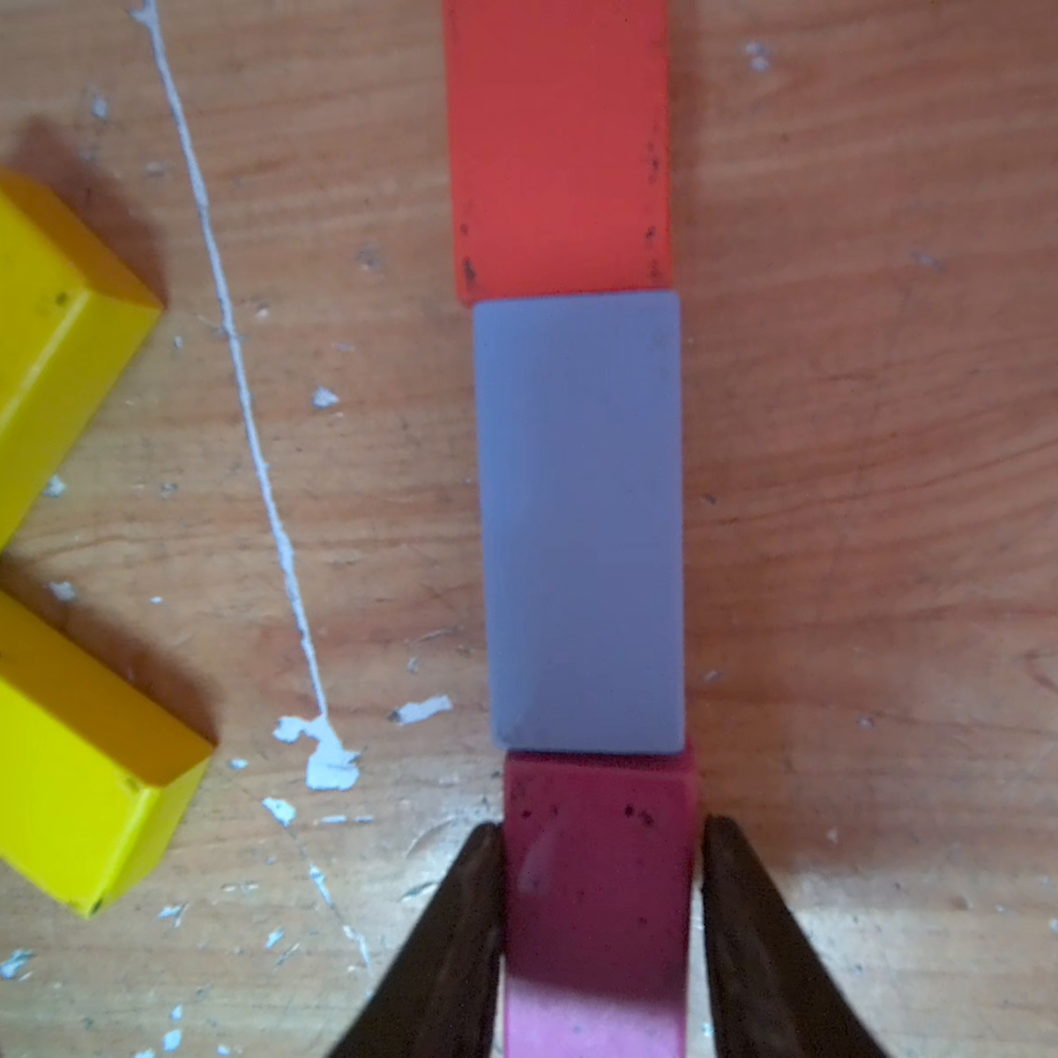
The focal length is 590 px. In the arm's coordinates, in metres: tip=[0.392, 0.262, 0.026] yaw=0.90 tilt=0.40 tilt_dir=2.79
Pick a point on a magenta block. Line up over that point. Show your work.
Magenta block: at (600, 916)
Where the gripper would land: (610, 853)
Error right in the image ≈ 0.000 m
Error up in the image ≈ -0.001 m
Image right, in the arm's axes = (cos(yaw), sin(yaw)) = (cos(0.90), sin(0.90)) = (0.622, 0.783)
Image up, in the arm's axes = (-sin(yaw), cos(yaw)) = (-0.783, 0.622)
Move = error right · image right + error up · image up = 0.000 · (0.622, 0.783) + (-0.001) · (-0.783, 0.622) = (0.001, -0.001) m
New position = tip + move = (0.392, 0.262) + (0.001, -0.001) = (0.393, 0.261) m
Length of the move = √(0.001² + (-0.001)²) = 0.001 m
Lined up before the move (within 0.02 m)? 0.001 < 0.02, so yes
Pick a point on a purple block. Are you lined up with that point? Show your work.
Purple block: at (579, 522)
Where the gripper would land: (610, 853)
Error right in the image ≈ -0.004 m
Error up in the image ≈ 0.050 m
Image right, in the arm's axes = (cos(yaw), sin(yaw)) = (cos(0.90), sin(0.90)) = (0.622, 0.783)
Image up, in the arm's axes = (-sin(yaw), cos(yaw)) = (-0.783, 0.622)
Move = error right · image right + error up · image up = -0.004 · (0.622, 0.783) + 0.050 · (-0.783, 0.622) = (-0.042, 0.028) m
New position = tip + move = (0.392, 0.262) + (-0.042, 0.028) = (0.350, 0.290) m
Length of the move = √((-0.042)² + 0.028²) = 0.050 m
Lined up (within 0.02 m)? 0.050 ≥ 0.02, so no
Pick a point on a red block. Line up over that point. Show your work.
Red block: at (558, 145)
Where the gripper would land: (610, 853)
Error right in the image ≈ -0.007 m
Error up in the image ≈ 0.098 m
Image right, in the arm's axes = (cos(yaw), sin(yaw)) = (cos(0.90), sin(0.90)) = (0.622, 0.783)
Image up, in the arm's axes = (-sin(yaw), cos(yaw)) = (-0.783, 0.622)
Move = error right · image right + error up · image up = -0.007 · (0.622, 0.783) + 0.098 · (-0.783, 0.622) = (-0.081, 0.055) m
New position = tip + move = (0.392, 0.262) + (-0.081, 0.055) = (0.311, 0.317) m
Length of the move = √((-0.081)² + 0.055²) = 0.098 m
Lined up before the move (within 0.02 m)? 0.098 ≥ 0.02, so no
